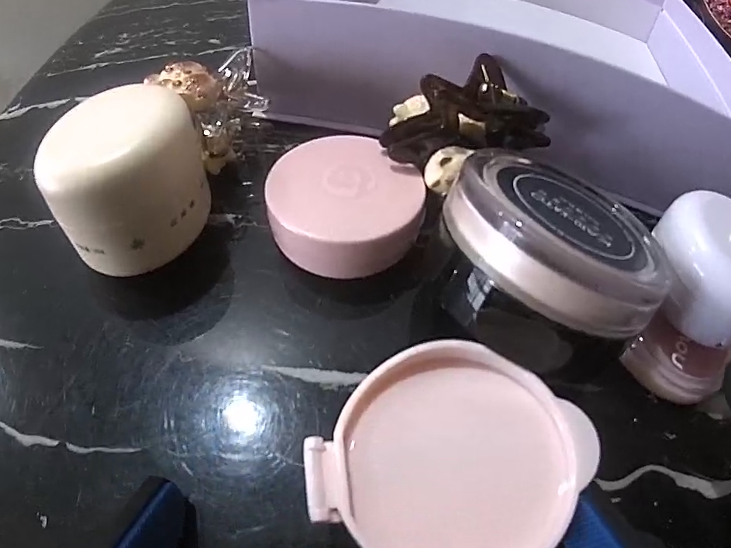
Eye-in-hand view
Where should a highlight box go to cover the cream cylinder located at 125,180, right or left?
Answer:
Left
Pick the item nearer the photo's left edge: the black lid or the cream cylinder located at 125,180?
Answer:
The cream cylinder
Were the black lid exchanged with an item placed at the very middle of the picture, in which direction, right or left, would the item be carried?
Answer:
Right
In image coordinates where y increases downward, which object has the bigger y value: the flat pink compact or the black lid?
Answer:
The flat pink compact
